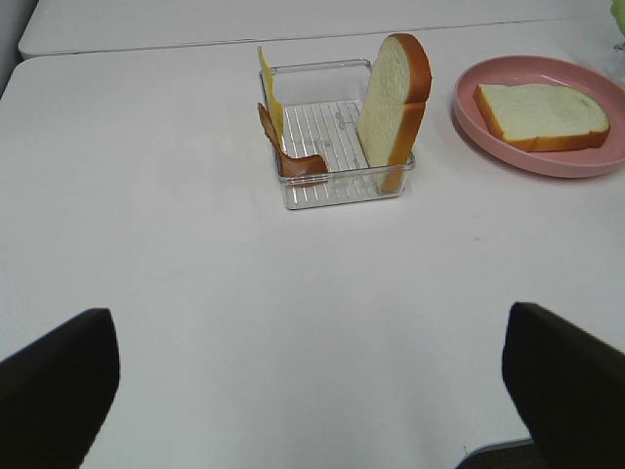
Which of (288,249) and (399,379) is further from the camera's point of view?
(288,249)

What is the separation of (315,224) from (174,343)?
16.9cm

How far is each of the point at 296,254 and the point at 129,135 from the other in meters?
0.255

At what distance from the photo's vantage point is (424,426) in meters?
0.344

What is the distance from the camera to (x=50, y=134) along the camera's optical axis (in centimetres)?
55.1

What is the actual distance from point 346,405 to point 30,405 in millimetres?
298

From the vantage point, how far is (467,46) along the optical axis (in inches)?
27.29

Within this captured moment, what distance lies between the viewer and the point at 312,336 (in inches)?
15.32

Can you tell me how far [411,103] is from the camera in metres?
0.418

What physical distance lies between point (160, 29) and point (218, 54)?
110 mm

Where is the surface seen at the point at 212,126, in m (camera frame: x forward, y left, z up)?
(0.565, 0.115, 0.101)

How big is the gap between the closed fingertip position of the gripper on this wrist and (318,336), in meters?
0.277

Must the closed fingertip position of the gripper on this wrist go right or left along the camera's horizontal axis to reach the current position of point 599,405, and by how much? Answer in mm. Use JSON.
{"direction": "right", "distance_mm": 52}

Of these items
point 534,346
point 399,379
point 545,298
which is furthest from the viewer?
point 545,298

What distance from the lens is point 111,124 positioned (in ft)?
1.852

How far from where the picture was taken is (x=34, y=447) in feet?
0.283

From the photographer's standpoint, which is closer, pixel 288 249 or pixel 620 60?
pixel 288 249

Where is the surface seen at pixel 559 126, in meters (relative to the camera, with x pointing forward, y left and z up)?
(0.530, -0.270, 0.094)

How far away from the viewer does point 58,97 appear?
59.7cm

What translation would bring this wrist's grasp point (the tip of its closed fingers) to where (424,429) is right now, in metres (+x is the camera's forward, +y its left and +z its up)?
(0.222, -0.080, -0.121)

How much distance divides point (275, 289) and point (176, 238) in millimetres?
111

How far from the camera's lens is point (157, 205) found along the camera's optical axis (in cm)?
48.1

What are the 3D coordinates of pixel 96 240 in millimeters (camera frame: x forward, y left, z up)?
(451, 200, -26)

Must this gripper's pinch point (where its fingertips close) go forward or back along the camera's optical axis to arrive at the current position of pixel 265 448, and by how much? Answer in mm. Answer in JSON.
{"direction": "forward", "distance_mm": 213}

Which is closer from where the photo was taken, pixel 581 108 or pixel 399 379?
pixel 399 379

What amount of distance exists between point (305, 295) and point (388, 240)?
9.9 centimetres

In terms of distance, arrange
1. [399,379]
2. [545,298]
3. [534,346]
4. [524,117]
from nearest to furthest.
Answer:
[534,346]
[399,379]
[545,298]
[524,117]
